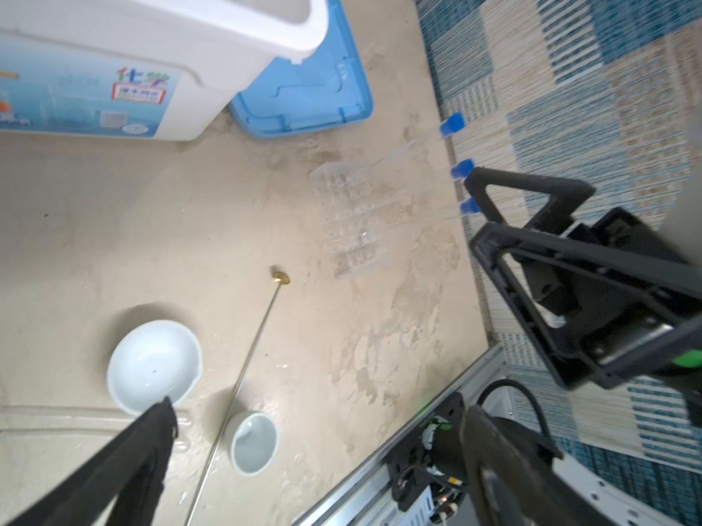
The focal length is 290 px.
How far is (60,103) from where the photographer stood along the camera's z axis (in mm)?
160

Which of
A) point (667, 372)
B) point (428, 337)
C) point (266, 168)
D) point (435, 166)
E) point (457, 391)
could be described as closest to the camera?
point (667, 372)

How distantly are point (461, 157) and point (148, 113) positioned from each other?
641 millimetres

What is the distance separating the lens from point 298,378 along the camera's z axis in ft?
1.068

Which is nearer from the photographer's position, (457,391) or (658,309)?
(658,309)

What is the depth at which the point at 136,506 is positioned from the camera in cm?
7.6

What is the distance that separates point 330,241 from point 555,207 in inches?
9.13

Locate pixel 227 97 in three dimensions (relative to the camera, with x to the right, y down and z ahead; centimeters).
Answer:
(-9.0, -11.3, 20.3)

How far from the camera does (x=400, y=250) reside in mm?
484

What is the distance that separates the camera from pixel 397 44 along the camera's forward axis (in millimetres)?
561

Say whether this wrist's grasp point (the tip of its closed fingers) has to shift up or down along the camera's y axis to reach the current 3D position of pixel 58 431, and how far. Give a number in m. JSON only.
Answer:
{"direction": "down", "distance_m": 0.062}

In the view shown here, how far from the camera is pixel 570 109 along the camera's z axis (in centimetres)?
54.9

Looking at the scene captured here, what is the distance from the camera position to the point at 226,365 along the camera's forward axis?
273 millimetres

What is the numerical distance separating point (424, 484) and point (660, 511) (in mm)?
439

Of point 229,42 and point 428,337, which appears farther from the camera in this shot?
point 428,337

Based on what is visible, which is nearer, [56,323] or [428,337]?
[56,323]

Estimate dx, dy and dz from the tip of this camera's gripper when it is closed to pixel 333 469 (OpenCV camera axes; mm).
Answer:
(-10, 172, 249)

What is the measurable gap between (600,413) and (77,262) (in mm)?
803

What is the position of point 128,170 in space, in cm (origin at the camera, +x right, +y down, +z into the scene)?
(-19.2, -7.5, 23.1)

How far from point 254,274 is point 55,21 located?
22.3 cm

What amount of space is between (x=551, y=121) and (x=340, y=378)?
1.847ft

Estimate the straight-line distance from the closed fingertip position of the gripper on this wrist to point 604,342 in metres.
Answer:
0.134

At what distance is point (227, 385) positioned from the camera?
0.272 m

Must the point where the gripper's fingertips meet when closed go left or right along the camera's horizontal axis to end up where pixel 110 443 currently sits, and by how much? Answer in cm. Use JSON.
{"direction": "left", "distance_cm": 5.0}

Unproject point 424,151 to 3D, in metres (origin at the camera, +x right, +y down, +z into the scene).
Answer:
(0.137, -0.202, 0.579)

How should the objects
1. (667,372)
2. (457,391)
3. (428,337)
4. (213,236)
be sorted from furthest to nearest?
1. (457,391)
2. (428,337)
3. (213,236)
4. (667,372)

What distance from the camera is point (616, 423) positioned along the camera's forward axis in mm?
583
